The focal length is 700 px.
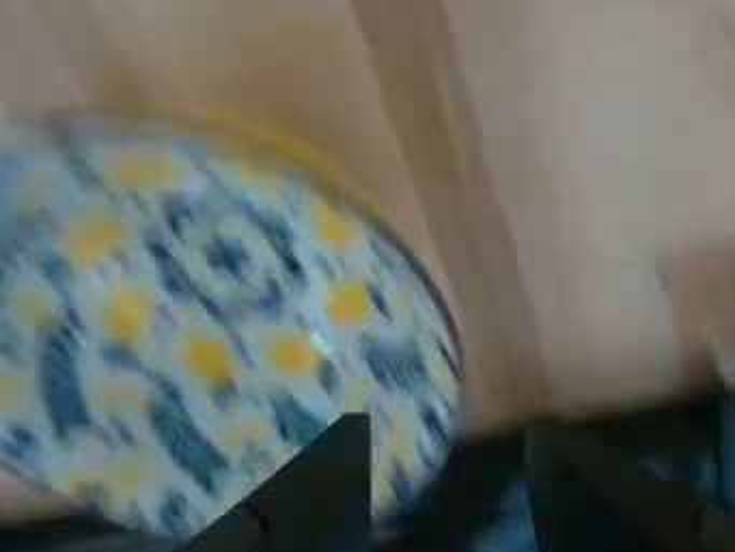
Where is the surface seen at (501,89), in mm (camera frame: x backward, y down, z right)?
(-164, -43, 31)

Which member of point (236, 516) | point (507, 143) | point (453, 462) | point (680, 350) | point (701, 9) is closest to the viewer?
point (236, 516)

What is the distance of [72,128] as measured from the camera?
0.577ft

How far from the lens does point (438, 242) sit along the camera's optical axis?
0.189 meters

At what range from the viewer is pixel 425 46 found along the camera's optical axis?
15.9 cm

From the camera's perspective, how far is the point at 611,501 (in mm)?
73

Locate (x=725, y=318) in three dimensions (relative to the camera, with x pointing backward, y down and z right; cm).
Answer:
(-19.9, 1.2, 10.4)

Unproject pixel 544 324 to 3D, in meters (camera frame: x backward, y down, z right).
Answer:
(-0.204, 0.014, 0.052)

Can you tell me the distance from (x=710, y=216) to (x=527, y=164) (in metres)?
0.051

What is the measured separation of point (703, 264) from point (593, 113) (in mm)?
57

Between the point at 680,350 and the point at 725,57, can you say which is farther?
the point at 680,350

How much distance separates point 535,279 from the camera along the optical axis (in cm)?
19.5

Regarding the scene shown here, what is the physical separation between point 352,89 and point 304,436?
9.0 centimetres

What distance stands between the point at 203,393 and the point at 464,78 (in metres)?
0.106

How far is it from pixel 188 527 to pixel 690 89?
16.6cm

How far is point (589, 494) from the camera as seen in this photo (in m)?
0.078

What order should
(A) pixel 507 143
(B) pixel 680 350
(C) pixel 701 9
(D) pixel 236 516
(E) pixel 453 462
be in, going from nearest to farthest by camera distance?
(D) pixel 236 516, (C) pixel 701 9, (A) pixel 507 143, (B) pixel 680 350, (E) pixel 453 462

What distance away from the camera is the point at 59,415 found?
0.578ft

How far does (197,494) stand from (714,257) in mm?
154

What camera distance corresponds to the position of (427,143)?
0.173 m

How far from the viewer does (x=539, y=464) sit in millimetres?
95

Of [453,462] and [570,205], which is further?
[453,462]

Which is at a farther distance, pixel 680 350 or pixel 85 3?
pixel 680 350
